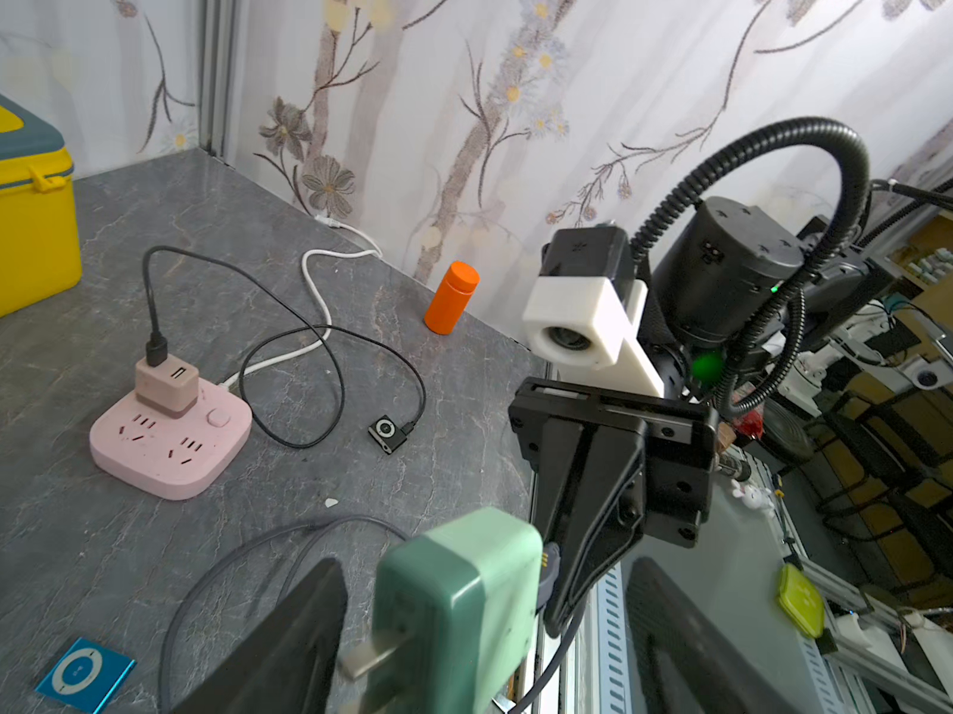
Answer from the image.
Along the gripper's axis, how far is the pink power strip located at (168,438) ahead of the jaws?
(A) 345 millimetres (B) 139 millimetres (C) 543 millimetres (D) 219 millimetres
(D) 219 millimetres

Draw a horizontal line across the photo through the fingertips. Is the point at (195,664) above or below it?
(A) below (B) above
(A) below

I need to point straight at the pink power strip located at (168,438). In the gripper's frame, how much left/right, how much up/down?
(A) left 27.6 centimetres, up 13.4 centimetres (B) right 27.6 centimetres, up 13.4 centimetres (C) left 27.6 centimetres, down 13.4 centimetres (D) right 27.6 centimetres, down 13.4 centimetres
(C) left 27.6 centimetres, down 13.4 centimetres

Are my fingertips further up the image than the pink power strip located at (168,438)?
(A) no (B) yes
(A) no

